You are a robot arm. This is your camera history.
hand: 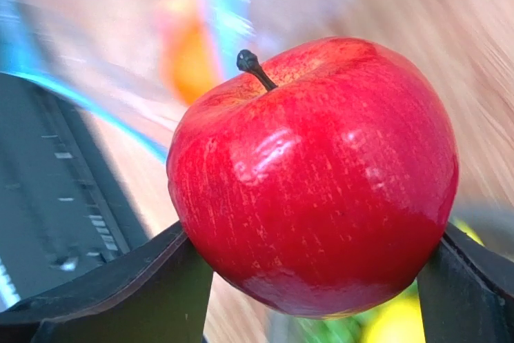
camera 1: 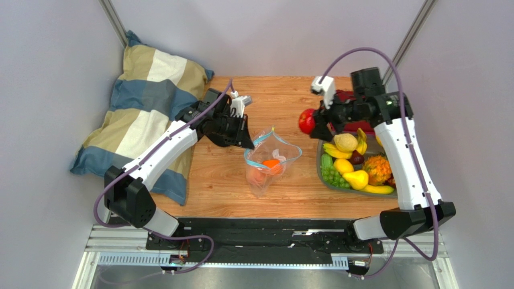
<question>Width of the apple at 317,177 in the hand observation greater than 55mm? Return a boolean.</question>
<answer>True</answer>
